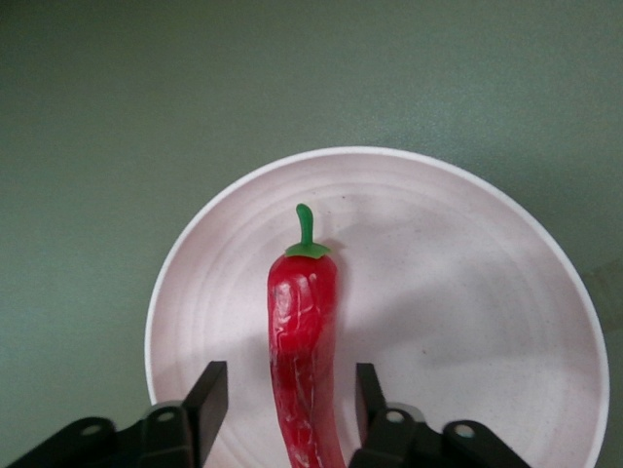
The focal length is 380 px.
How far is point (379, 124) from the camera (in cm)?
17.5
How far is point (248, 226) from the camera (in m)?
0.17
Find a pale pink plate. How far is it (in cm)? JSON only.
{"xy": [467, 292], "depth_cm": 16.6}
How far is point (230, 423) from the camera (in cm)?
18.9
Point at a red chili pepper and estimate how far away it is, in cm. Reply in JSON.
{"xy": [303, 331], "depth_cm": 15.0}
